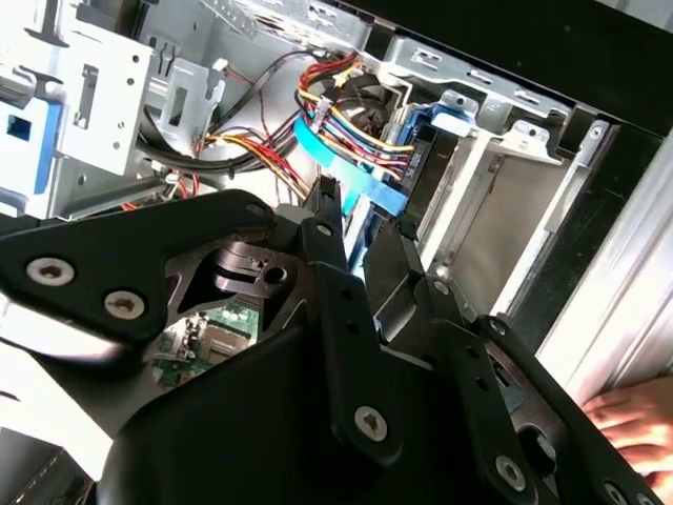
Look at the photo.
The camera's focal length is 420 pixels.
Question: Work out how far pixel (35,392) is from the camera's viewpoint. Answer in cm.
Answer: 6.7 cm

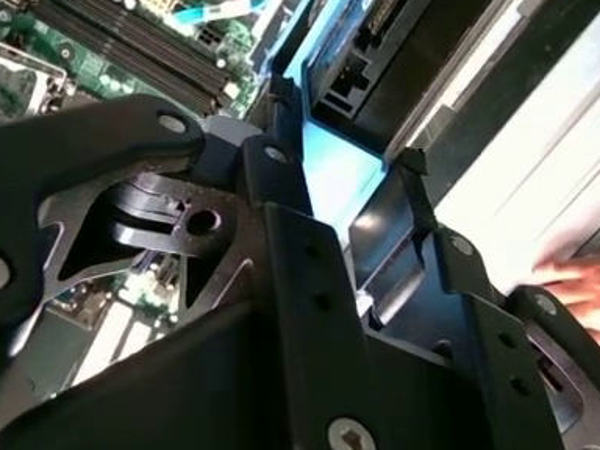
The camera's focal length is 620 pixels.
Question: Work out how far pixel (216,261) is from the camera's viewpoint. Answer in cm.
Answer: 11.4 cm

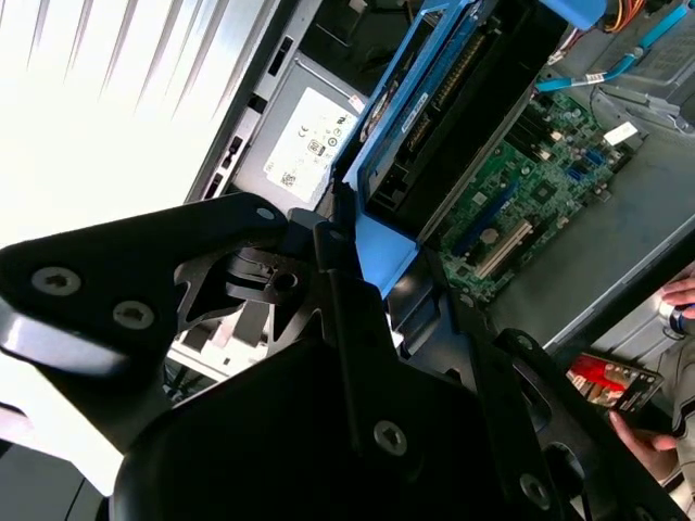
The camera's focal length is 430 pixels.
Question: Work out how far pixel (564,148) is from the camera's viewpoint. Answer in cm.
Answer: 45.1 cm

